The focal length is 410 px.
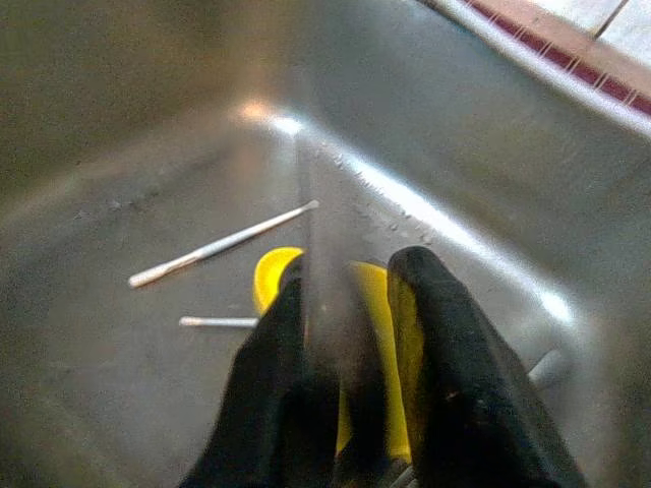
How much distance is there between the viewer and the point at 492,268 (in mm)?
320

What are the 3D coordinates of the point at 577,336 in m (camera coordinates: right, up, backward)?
(0.181, -0.070, -0.290)

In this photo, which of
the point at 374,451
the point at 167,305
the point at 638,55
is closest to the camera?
the point at 374,451

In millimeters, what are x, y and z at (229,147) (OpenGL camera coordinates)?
(-78, 74, -332)

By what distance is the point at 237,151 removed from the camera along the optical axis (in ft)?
1.09

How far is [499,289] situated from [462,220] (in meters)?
0.06

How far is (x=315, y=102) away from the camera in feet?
1.09

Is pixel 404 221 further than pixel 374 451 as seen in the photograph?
Yes

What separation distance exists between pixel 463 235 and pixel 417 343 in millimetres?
270

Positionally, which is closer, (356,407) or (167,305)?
(356,407)

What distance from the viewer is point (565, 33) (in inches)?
11.80

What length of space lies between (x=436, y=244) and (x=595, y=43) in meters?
0.19

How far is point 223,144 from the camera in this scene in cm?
33.1

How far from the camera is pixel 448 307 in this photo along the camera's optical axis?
0.231 feet

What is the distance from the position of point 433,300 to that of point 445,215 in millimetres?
262

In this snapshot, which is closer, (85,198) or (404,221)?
(85,198)

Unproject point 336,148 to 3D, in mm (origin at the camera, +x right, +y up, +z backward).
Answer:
(9, 75, -340)

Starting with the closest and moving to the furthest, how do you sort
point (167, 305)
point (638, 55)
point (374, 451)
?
point (374, 451)
point (167, 305)
point (638, 55)

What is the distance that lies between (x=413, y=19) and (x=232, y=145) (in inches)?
6.49

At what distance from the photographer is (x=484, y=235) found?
316mm

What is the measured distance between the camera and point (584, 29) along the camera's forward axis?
0.30 meters

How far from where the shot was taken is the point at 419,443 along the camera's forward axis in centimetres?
6.8

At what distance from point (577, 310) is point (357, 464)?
0.28 meters
